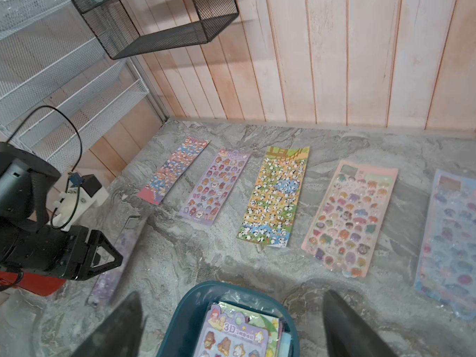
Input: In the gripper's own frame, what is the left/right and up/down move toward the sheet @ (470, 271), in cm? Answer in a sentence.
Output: It's 29.0 cm right and 14.4 cm down in the gripper's frame.
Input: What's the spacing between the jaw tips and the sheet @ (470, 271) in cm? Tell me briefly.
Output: Approximately 35.6 cm.
